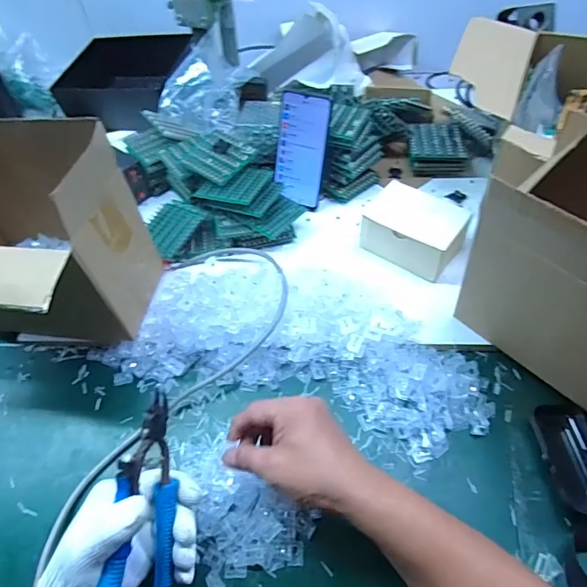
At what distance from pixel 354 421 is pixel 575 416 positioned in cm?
23.3

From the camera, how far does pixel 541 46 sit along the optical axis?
2.041 ft

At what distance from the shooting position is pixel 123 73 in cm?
98.9

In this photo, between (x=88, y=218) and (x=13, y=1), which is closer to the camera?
(x=88, y=218)

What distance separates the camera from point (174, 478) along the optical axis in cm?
41.1

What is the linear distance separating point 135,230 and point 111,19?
2.036 feet

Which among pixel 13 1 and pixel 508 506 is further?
pixel 13 1

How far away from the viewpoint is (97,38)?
93.1cm

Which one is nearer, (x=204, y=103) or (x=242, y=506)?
(x=242, y=506)

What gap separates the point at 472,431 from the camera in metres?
0.500

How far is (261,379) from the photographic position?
0.548m

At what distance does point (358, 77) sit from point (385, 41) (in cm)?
9.7

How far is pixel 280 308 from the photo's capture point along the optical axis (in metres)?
0.556

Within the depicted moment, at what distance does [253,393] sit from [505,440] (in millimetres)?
284

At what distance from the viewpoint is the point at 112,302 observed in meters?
0.522

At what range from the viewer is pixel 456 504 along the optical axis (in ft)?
1.512

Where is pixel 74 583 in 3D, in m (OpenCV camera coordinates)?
(-0.170, 0.226, 0.356)

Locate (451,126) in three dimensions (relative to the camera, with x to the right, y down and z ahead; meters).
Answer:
(0.253, -0.268, 0.733)

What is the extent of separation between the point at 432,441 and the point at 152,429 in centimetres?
29.3

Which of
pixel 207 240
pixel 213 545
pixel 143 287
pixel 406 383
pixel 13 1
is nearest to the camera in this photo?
pixel 213 545

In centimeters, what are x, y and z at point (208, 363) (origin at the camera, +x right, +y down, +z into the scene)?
(-10.4, 8.6, 56.0)

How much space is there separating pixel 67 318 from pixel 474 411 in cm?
51.5

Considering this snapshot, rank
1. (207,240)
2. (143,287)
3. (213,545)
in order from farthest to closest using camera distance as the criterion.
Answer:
(207,240)
(143,287)
(213,545)
